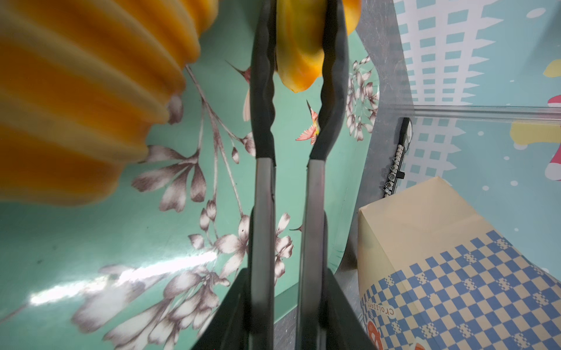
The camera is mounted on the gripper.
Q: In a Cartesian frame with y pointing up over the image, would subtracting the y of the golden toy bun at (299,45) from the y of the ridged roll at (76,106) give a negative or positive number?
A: Negative.
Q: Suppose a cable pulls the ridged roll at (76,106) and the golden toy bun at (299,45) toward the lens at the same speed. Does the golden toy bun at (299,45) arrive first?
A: No.
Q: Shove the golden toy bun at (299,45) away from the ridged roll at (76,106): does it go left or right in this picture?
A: Right.
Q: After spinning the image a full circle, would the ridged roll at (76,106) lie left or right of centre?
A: Left.
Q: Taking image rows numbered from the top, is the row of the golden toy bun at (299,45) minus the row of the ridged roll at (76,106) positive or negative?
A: Negative.
